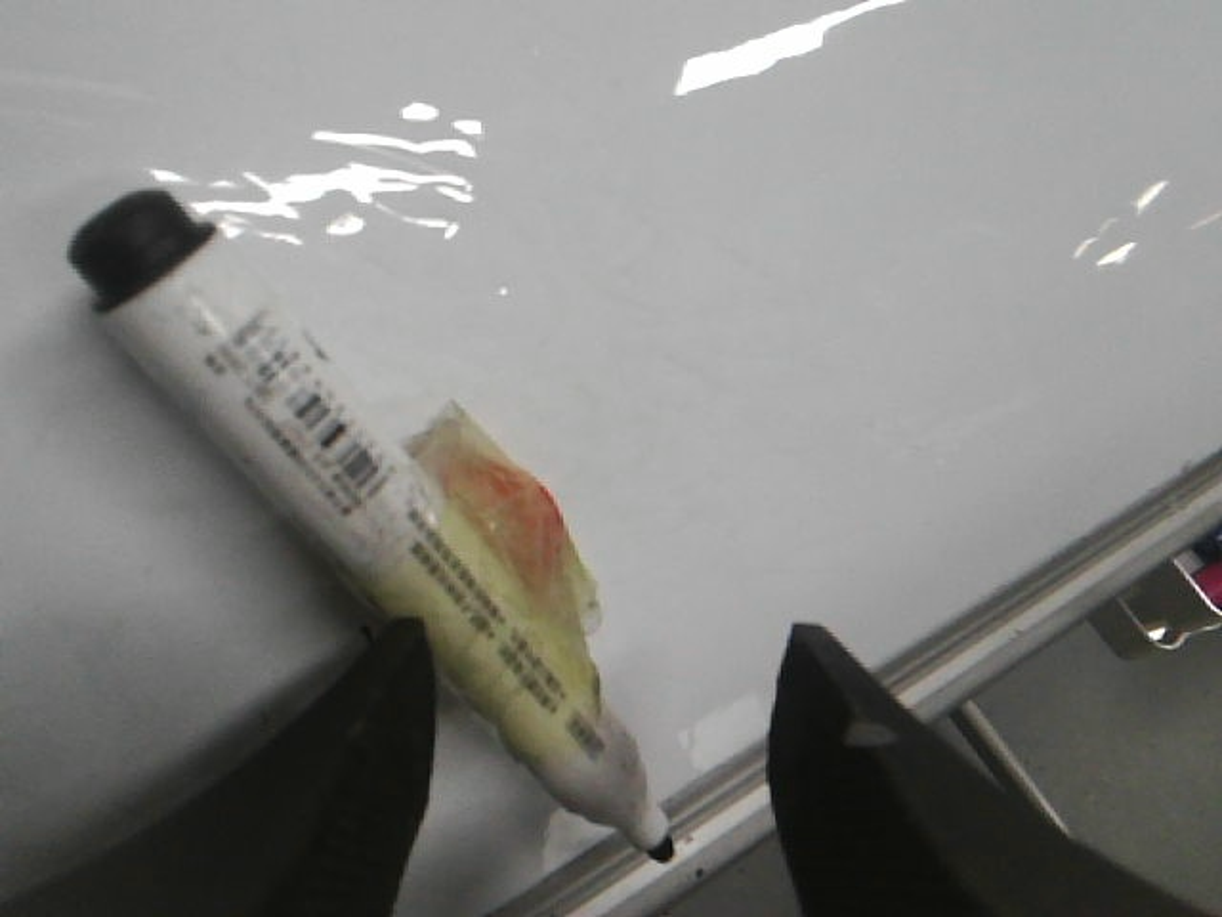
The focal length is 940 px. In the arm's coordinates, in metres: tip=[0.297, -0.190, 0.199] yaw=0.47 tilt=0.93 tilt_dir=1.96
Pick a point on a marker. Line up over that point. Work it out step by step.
Marker: at (363, 486)
Going straight down, the gripper lands at: (579, 743)
Error right in the picture ≈ -0.032 m
Error up in the picture ≈ 0.019 m
Picture right, in the arm's axes = (cos(yaw), sin(yaw)) = (cos(0.47), sin(0.47)) = (0.892, 0.453)
Picture up, in the arm's axes = (-sin(yaw), cos(yaw)) = (-0.453, 0.892)
Move = error right × picture right + error up × picture up = -0.032 × (0.892, 0.453) + 0.019 × (-0.453, 0.892) = (-0.037, 0.002) m
Goal = tip + move = (0.297, -0.190) + (-0.037, 0.002) = (0.260, -0.188) m
Length of the move = √((-0.037)² + 0.002²) = 0.037 m
Already lined up (within 0.02 m)? 0.037 ≥ 0.02, so no
